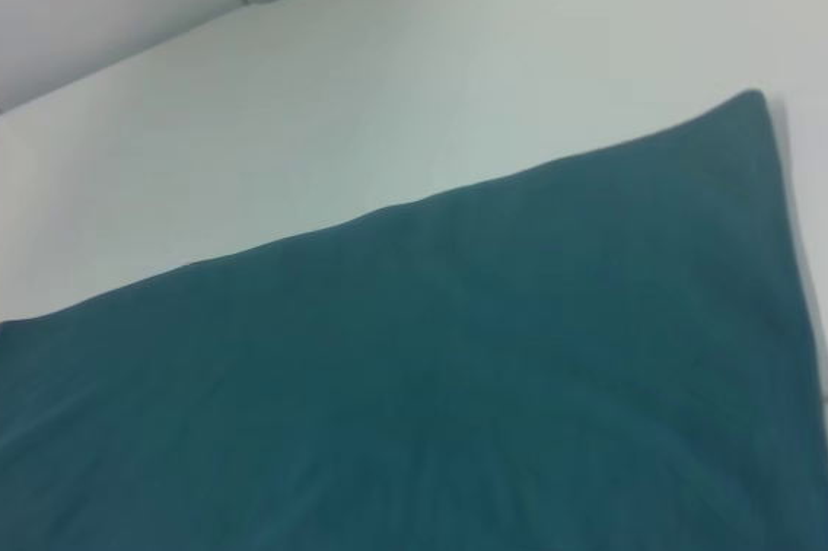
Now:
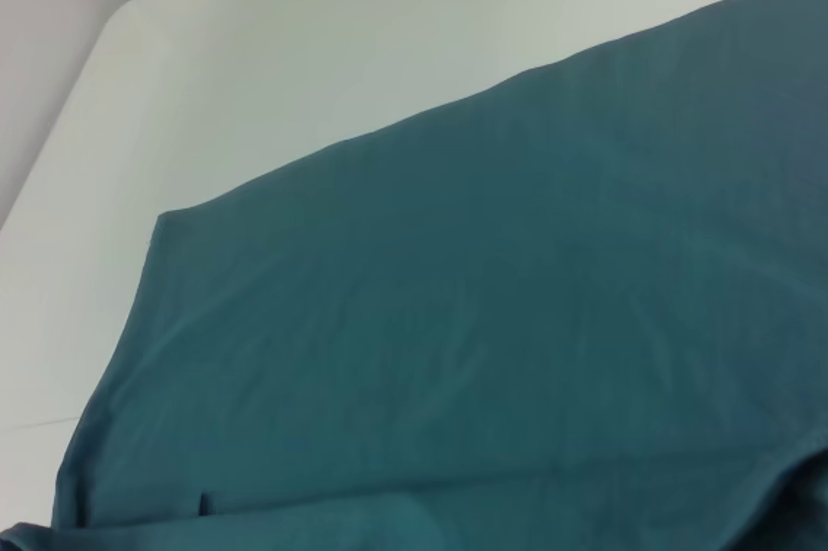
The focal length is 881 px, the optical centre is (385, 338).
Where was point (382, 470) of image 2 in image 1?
out of view
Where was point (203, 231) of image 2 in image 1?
[42, 342]
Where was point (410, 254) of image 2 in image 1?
[258, 375]
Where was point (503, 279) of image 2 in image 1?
[350, 404]
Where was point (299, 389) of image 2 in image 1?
[124, 514]
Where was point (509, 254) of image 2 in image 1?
[358, 379]
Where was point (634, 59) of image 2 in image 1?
[487, 203]
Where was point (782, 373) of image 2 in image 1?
[616, 509]
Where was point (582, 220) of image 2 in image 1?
[431, 350]
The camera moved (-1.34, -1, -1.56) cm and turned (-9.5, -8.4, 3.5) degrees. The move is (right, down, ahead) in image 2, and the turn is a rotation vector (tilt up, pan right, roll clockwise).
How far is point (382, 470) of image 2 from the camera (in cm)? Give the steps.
Match in image 1: out of view, so can't triangulate
Depth by eye ≈ 41.7 cm
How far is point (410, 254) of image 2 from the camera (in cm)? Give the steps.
Match in image 1: (258, 375)
Lens distortion: small
Without the rotation = (258, 375) rotated by (9.5, 8.4, -3.5) degrees = (386, 232)
Shift in x = 386 − 410 = -24 px
Pixels from centre = 386 − 385 = 1 px
Depth = (focal length × move right − pixels from centre × move ahead) ÷ shift = (881 × (-1.34) − 1 × (-1.56)) ÷ (-24) = (-1180.54 − (-1.56)) ÷ (-24) = -1178.98 ÷ (-24) = 49.1 cm
